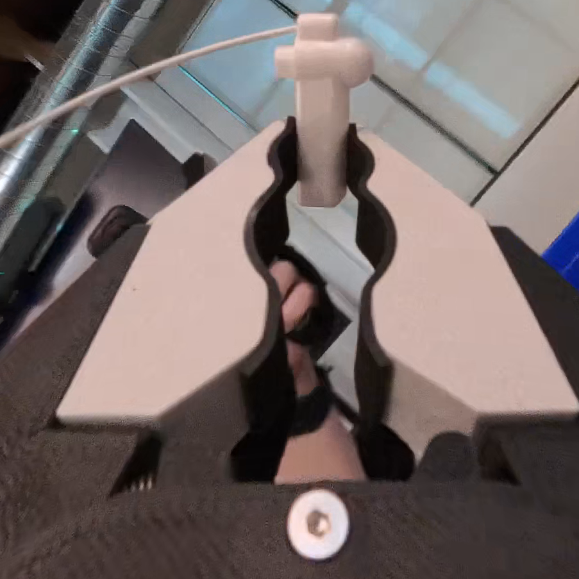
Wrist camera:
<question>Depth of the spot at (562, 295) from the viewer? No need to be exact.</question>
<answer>80 mm</answer>
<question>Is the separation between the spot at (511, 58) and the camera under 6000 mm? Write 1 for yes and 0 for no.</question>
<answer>1</answer>
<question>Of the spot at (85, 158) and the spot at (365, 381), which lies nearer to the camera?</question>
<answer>The spot at (365, 381)</answer>
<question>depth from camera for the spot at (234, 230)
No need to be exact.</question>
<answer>94 mm</answer>
